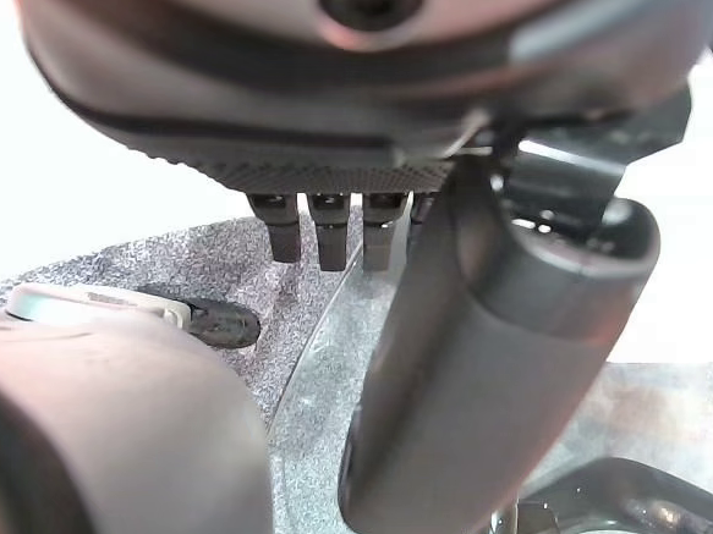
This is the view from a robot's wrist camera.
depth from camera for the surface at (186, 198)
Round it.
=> 0.59 m
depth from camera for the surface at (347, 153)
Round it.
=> 0.06 m
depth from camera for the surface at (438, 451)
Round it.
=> 0.08 m
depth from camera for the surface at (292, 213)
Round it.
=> 0.13 m
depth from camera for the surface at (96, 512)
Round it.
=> 0.08 m
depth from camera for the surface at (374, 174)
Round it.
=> 0.07 m
